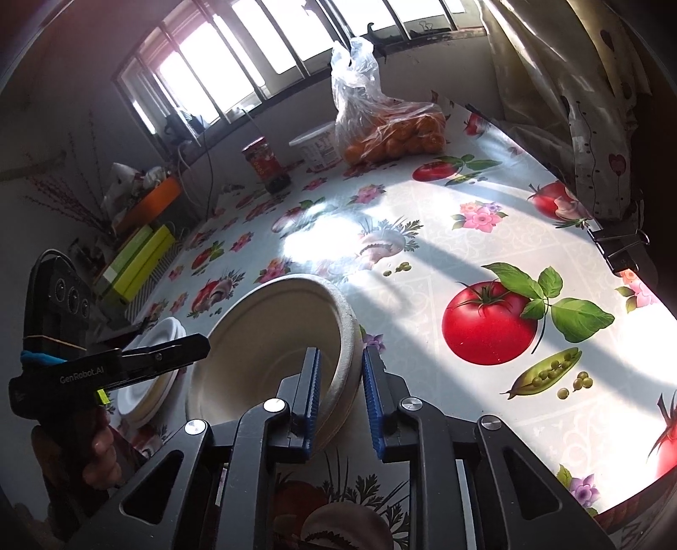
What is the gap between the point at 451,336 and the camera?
6.39 inches

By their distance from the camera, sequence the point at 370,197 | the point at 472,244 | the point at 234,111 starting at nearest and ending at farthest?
the point at 472,244, the point at 370,197, the point at 234,111

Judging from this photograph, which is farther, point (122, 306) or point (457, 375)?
point (122, 306)

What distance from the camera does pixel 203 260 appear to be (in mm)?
509

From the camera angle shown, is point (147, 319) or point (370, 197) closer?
point (370, 197)

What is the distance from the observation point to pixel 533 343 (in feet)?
0.418

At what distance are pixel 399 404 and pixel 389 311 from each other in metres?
0.127

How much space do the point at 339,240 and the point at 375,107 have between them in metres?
0.296

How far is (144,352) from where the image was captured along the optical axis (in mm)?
132

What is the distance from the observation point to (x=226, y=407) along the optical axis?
0.525 ft

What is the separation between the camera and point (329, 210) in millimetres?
377

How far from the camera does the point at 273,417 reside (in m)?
0.071

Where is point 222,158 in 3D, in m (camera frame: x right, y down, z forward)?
(-0.369, -0.411, 0.700)

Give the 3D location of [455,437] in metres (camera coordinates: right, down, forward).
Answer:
(0.038, 0.048, 0.067)

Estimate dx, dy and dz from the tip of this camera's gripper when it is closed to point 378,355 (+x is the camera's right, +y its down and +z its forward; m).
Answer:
(0.017, -0.006, -0.017)

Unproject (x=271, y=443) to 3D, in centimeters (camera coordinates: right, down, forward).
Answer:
(-1.9, 4.5, 6.4)

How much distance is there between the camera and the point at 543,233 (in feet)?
0.569

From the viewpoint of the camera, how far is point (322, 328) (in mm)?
172

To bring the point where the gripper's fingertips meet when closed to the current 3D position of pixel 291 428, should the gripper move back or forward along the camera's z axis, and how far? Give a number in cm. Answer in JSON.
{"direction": "back", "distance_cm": 5.8}

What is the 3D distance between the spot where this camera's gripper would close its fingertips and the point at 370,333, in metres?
0.072

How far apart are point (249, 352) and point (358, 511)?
13.8cm

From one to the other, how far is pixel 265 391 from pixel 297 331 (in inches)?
2.10

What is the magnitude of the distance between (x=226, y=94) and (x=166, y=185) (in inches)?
14.17

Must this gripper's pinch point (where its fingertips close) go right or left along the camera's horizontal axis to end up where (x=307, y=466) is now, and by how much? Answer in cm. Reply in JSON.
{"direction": "left", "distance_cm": 2.1}

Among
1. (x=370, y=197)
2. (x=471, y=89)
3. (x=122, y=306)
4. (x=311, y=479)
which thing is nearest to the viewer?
(x=311, y=479)

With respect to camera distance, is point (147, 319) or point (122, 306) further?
point (122, 306)

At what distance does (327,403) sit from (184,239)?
88.8 centimetres
